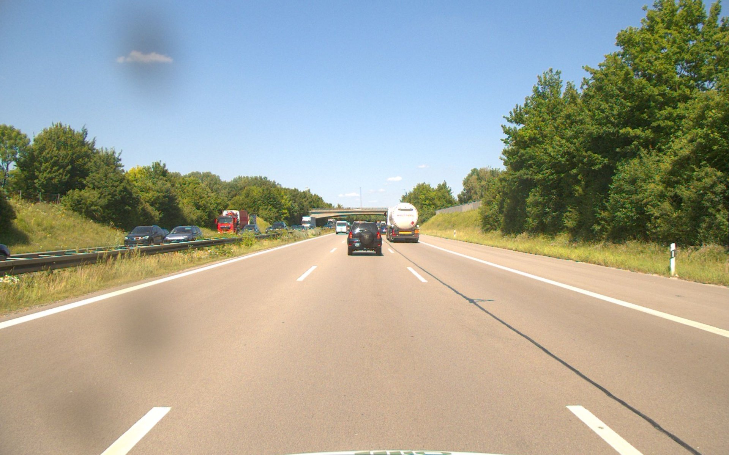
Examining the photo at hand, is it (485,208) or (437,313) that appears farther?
(485,208)

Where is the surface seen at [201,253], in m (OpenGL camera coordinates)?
(-7.30, -1.23, -26.52)

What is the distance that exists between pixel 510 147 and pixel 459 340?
167 feet

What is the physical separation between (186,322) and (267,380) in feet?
13.3

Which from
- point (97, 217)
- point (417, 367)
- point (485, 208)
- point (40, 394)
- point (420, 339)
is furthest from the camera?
point (97, 217)

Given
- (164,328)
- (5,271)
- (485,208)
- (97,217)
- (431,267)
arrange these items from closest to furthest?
(164,328) < (5,271) < (431,267) < (485,208) < (97,217)

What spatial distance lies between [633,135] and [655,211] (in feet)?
17.7

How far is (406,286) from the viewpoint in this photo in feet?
50.4

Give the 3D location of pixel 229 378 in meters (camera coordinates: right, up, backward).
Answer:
(-1.40, -1.46, -6.06)

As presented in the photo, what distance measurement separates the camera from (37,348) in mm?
7437

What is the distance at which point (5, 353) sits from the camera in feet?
23.8

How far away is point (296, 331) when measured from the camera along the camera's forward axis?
8899 millimetres

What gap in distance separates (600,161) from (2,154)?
204 ft

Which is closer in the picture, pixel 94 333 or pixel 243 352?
pixel 243 352

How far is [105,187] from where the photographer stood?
73627mm

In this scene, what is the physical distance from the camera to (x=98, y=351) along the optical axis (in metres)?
7.35

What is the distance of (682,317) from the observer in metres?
10.5

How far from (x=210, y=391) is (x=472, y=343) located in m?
3.65

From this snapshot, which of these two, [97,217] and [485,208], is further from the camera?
[97,217]

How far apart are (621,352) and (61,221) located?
66629mm

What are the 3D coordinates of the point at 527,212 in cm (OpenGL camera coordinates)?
(1313, 94, -5135)

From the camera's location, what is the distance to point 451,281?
17203mm

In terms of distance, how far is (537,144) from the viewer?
168 ft
